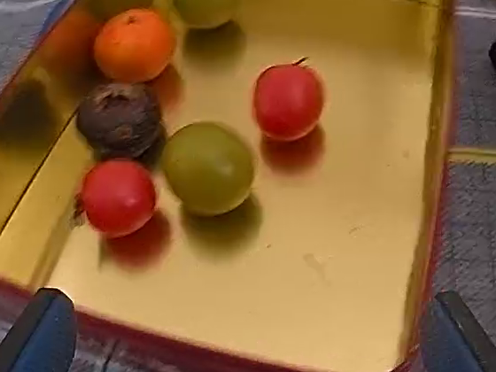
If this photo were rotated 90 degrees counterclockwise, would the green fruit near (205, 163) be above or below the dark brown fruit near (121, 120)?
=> above
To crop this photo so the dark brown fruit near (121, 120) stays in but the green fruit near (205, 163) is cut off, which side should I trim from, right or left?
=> right
